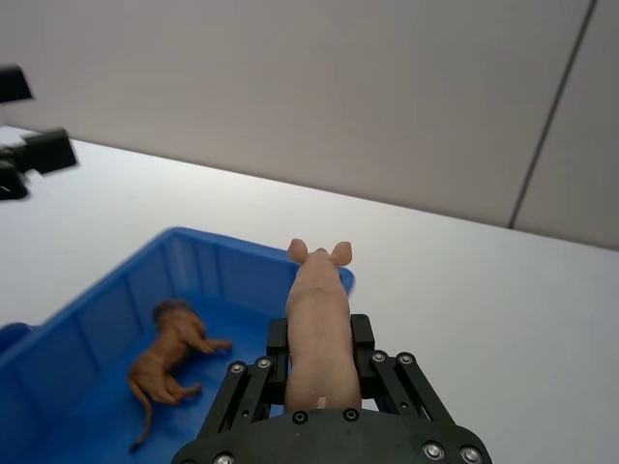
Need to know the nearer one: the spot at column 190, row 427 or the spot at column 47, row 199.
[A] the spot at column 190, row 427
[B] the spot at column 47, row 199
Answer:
A
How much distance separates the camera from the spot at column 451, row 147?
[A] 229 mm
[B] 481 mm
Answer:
B
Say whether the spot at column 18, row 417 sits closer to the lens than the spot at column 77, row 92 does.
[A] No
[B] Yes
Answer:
B
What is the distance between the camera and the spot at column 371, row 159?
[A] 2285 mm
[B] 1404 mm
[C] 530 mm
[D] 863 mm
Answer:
C
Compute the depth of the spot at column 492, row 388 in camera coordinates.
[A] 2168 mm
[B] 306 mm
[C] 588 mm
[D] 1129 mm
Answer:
B
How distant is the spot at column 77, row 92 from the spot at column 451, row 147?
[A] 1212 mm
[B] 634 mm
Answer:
B
